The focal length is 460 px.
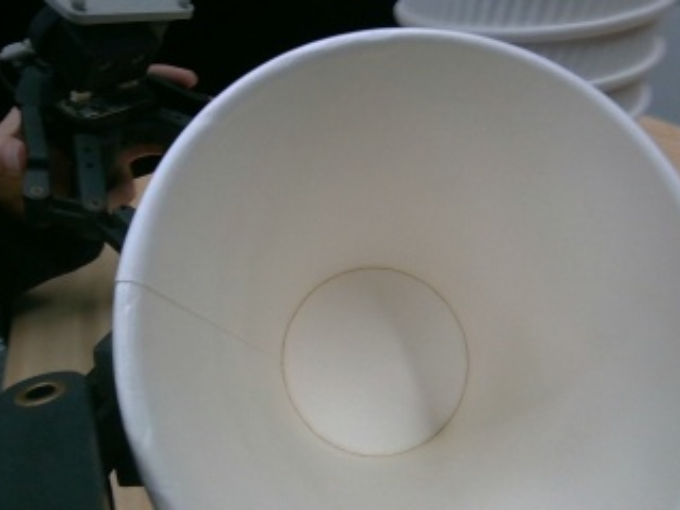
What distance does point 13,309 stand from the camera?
36.8 cm

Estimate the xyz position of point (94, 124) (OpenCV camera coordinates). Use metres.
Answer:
(-0.121, -0.065, 0.231)

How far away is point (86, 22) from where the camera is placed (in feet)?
0.678

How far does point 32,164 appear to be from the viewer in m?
0.213

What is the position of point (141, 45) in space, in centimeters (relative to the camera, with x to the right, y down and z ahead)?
(-9.8, -10.3, 23.0)

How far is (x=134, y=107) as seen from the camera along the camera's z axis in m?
0.244

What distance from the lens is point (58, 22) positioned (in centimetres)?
20.8

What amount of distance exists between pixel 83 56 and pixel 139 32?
3.0 centimetres

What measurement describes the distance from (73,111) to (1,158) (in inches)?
2.12

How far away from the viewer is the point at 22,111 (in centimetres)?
22.3

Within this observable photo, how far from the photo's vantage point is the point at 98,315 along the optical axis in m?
0.346

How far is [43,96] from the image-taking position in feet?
0.742

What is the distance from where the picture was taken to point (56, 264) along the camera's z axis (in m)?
0.326

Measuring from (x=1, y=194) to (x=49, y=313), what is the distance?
0.385 ft

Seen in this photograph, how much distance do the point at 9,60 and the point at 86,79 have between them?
0.161ft

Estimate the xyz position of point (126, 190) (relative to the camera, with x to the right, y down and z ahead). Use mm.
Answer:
(-116, -35, 255)
